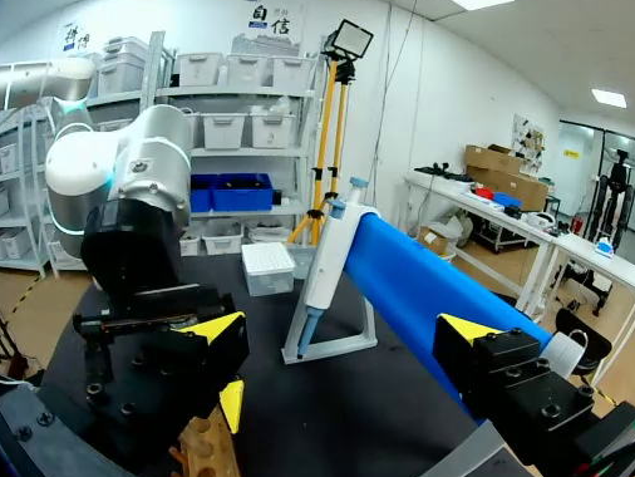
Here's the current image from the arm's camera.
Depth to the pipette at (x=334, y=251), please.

Depth: 0.27 m.

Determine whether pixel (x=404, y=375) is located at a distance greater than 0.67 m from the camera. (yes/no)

no

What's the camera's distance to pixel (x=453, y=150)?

2.76 m or so.

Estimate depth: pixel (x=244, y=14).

The camera is 1.61 m from pixel (x=244, y=14).

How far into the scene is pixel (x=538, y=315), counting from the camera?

About 1.50 m from the camera.

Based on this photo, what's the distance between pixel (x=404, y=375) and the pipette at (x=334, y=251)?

~0.27 m

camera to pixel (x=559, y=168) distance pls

3.61 m, roughly.

